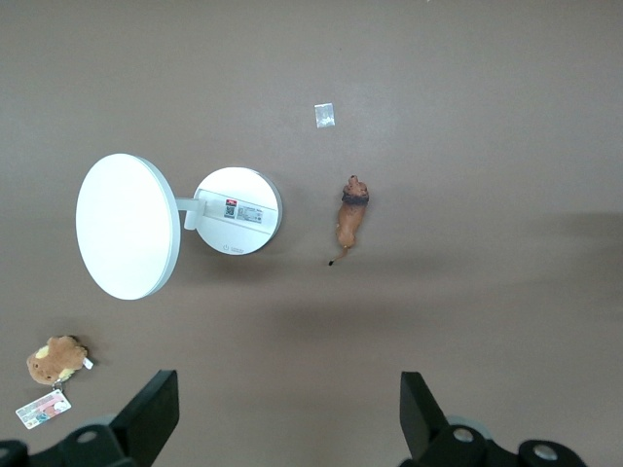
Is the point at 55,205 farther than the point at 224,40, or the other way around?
the point at 55,205

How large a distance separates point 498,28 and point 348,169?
0.844 feet

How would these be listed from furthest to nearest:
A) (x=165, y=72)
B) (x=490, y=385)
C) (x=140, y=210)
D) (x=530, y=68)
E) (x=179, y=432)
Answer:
1. (x=179, y=432)
2. (x=490, y=385)
3. (x=165, y=72)
4. (x=530, y=68)
5. (x=140, y=210)

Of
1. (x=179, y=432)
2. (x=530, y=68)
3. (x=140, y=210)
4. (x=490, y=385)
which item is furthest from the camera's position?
(x=179, y=432)

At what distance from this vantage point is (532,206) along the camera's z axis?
50.4 centimetres

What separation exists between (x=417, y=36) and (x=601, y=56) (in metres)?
0.230

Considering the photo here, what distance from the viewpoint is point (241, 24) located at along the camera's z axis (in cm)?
49.4

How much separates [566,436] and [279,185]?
55.5 centimetres

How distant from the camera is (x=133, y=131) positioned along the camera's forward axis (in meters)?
0.525

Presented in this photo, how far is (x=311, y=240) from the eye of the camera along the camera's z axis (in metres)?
0.532

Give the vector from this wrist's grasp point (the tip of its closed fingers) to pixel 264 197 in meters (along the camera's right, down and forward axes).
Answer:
(-0.056, -0.115, 0.334)

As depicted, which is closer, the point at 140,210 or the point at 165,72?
the point at 140,210

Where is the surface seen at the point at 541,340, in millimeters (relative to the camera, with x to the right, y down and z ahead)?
(322, 145, 530)

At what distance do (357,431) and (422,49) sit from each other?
1.808 feet

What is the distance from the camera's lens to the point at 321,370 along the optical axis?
22.06 inches

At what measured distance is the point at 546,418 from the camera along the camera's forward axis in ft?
1.797

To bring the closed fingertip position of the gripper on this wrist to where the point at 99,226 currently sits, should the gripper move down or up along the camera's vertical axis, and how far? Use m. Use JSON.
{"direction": "up", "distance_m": 0.072}

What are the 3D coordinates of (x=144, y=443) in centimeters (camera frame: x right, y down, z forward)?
(-5.5, 6.7, 12.1)

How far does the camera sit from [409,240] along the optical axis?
522 millimetres

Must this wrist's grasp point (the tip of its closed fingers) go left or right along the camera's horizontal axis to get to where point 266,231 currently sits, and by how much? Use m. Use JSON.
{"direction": "left", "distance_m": 0.055}

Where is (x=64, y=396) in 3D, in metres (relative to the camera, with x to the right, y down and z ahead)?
(-0.400, 0.254, 0.599)

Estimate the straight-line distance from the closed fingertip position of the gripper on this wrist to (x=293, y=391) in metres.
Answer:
0.440

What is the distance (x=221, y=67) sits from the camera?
504 millimetres

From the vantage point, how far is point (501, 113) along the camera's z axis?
0.489 m

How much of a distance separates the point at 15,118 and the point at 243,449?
0.599m

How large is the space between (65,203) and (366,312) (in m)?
0.467
